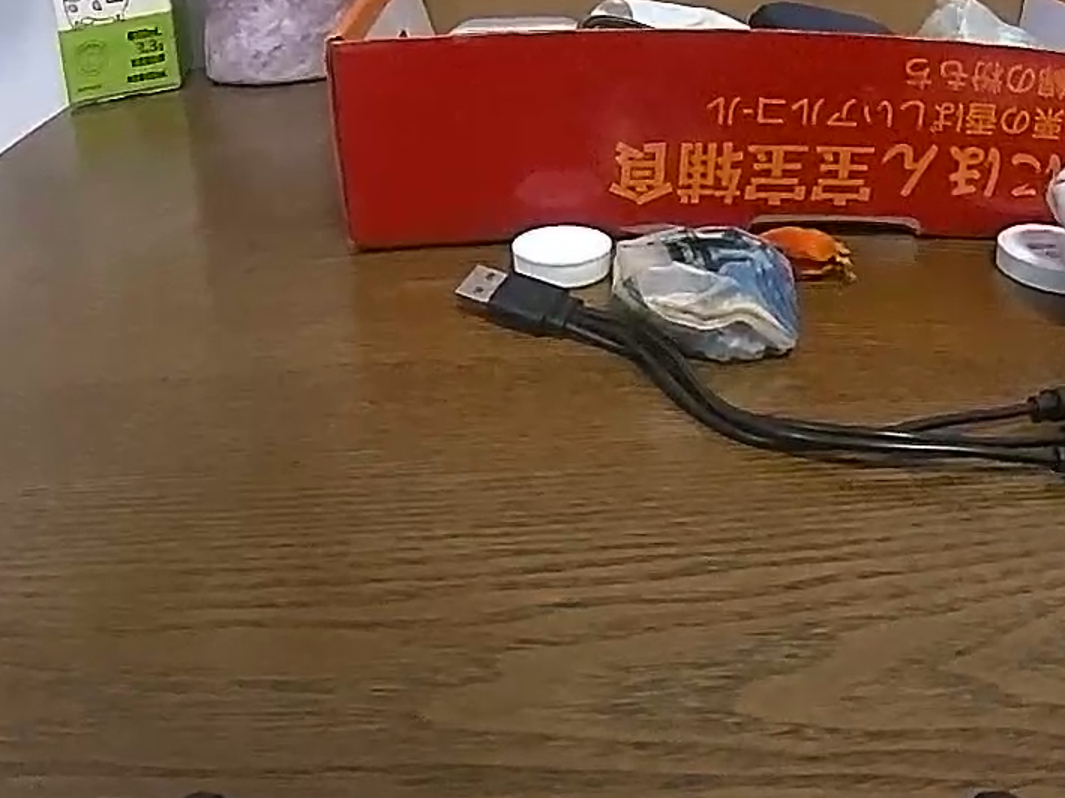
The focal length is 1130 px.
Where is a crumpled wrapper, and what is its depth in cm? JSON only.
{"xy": [711, 290], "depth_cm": 27.7}
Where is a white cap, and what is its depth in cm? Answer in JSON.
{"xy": [564, 255], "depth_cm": 32.6}
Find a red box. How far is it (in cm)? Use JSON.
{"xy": [764, 155], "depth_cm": 34.0}
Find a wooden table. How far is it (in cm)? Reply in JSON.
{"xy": [164, 500], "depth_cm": 24.2}
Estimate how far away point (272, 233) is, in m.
0.378
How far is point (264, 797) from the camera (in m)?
0.173
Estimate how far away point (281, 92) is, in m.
0.560
